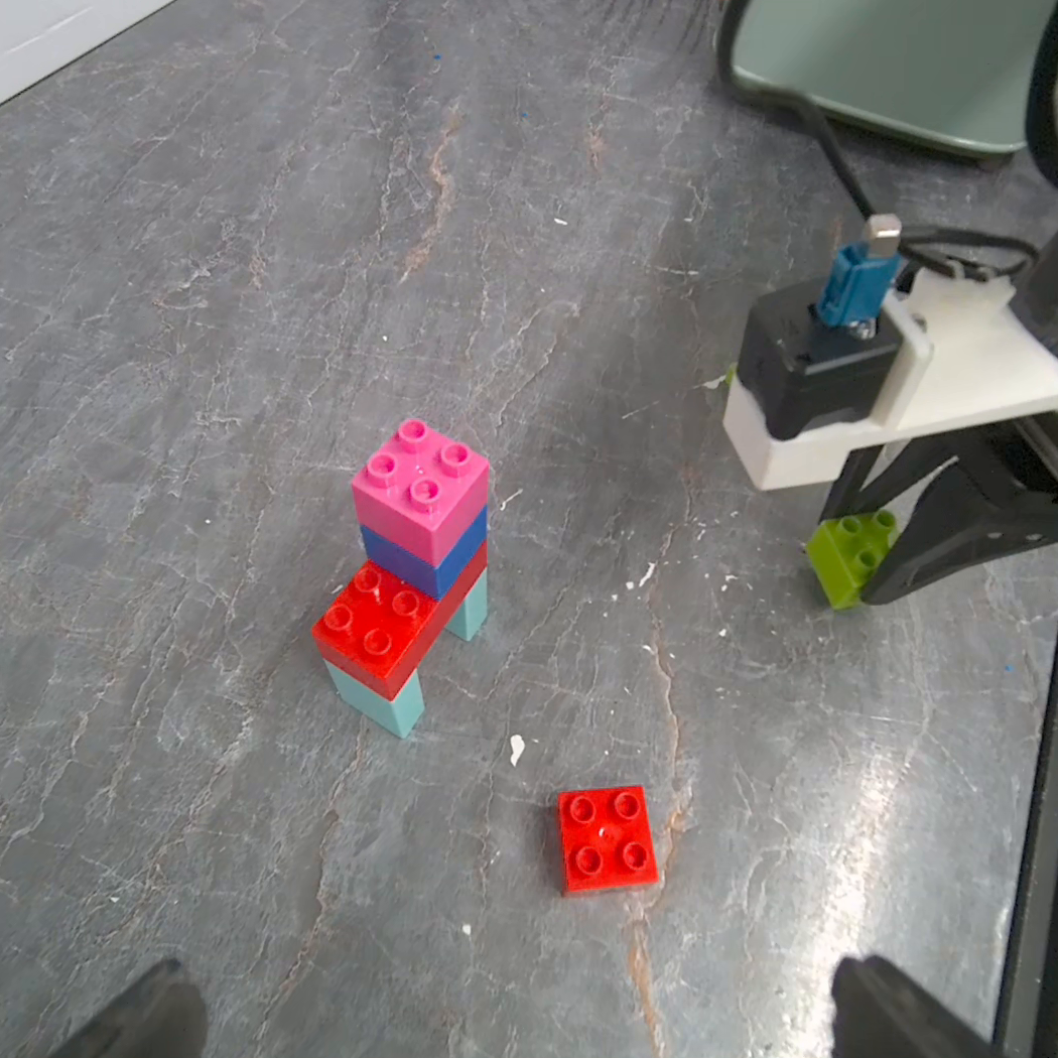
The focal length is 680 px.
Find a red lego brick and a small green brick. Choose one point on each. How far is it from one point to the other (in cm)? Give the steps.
Red lego brick: pixel (606, 817), depth ≈ 24.1 cm
Small green brick: pixel (847, 549), depth ≈ 28.7 cm
Gap across the image ≈ 14.3 cm
Depth gap = 28.7 - 24.1 = 4.6 cm
Straight-line distance = √(gap across the image² + depth gap²) = √(14.3² + 4.6²) = 15.0 cm
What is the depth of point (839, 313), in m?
0.180
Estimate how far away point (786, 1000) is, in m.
0.234
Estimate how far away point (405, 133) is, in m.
0.465
